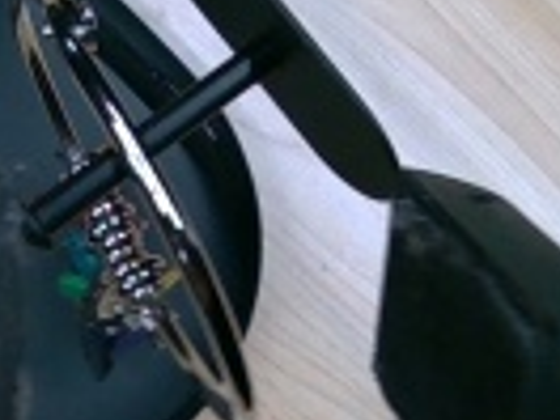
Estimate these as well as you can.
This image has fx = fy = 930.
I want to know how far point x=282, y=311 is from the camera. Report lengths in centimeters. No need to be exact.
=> I'd estimate 32 centimeters.
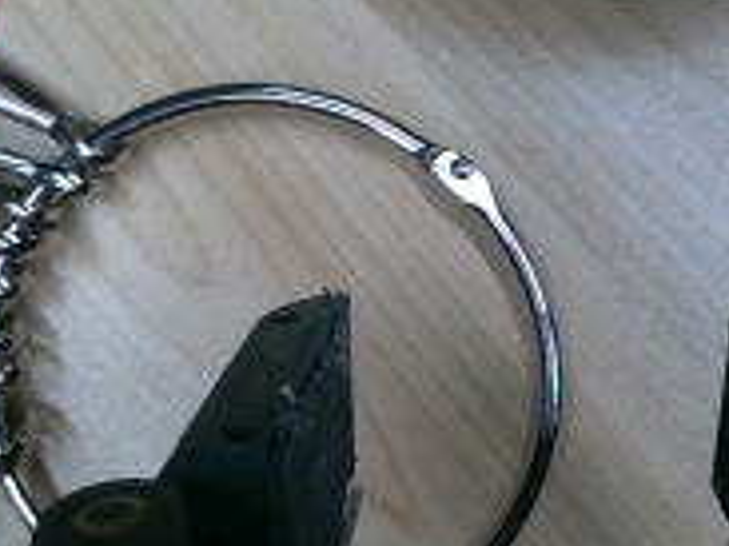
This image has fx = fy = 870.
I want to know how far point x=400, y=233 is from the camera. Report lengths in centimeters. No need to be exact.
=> I'd estimate 14 centimeters.
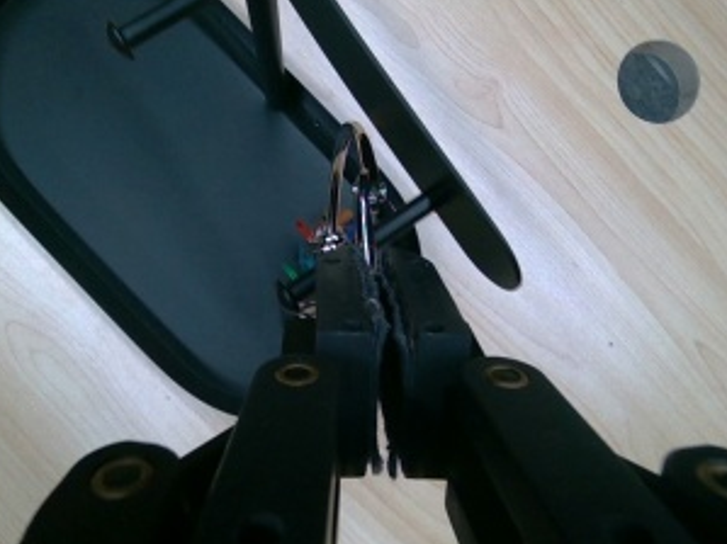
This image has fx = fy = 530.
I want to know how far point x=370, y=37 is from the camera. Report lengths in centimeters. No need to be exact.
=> I'd estimate 31 centimeters.
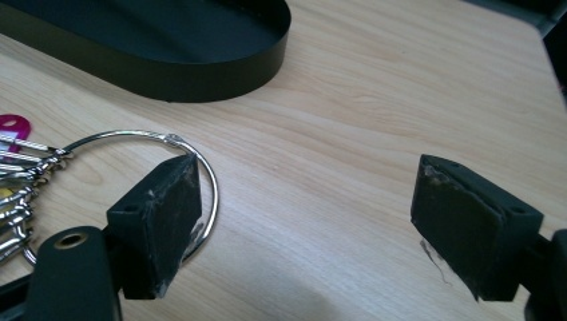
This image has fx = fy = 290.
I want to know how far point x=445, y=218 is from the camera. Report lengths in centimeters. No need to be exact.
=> I'd estimate 8 centimeters.
